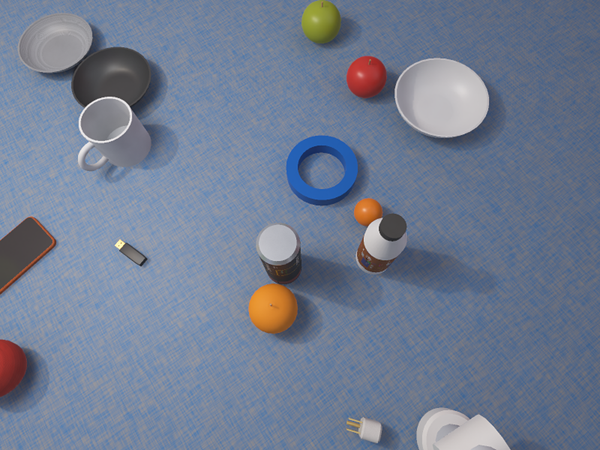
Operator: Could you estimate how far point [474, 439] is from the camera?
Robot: 418 millimeters.
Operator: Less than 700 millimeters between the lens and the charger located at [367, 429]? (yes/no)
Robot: Yes.
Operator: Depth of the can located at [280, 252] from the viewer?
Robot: 469 millimeters.
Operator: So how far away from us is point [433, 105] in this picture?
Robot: 681 millimeters.
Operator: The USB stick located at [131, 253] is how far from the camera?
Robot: 601 millimeters.
